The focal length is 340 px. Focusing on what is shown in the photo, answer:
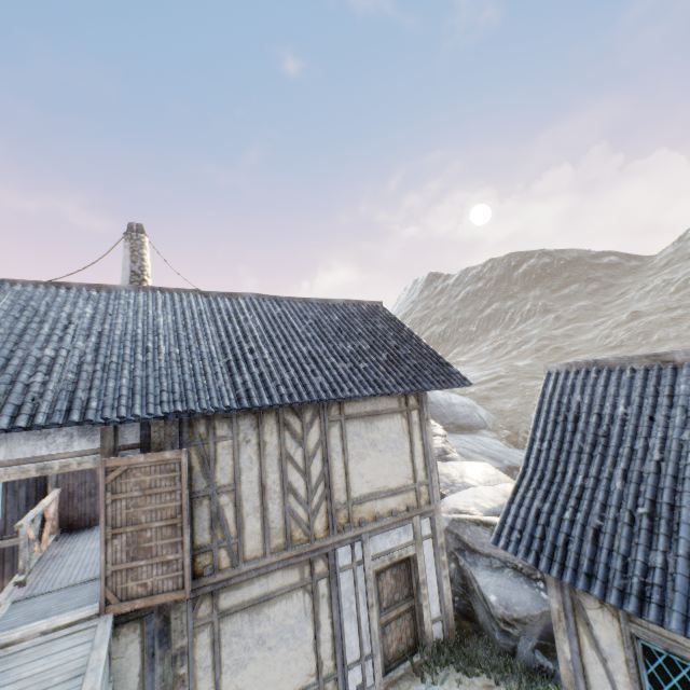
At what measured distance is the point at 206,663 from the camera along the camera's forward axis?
18.4 feet

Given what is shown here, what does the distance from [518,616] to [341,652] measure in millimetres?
3804

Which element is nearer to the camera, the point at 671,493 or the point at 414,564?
the point at 671,493

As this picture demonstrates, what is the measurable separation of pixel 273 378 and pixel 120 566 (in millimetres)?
3657

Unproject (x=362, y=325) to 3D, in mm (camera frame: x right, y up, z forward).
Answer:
(524, 588, 10172)

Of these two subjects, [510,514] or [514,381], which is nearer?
[510,514]

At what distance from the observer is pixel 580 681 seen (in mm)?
5113

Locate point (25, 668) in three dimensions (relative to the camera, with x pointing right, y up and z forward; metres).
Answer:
(-3.81, -3.86, 4.11)

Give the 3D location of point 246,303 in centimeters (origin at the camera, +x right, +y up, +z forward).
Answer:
(-269, 113, 941)

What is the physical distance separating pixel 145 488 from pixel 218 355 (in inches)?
105

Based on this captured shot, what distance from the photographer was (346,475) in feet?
23.9

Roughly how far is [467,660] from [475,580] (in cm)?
153

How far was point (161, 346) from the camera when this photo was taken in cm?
669

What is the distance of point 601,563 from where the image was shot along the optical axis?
15.3 ft

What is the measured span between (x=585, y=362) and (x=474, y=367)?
208ft

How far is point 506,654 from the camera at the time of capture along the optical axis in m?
7.30

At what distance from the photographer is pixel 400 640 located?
7398 mm

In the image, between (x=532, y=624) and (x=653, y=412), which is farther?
(x=532, y=624)

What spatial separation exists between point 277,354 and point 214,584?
4.31 meters

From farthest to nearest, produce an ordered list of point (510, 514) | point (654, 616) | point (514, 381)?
point (514, 381) > point (510, 514) > point (654, 616)

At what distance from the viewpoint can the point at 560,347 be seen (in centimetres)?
5750

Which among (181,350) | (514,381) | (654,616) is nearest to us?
(654,616)

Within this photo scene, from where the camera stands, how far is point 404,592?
766 centimetres
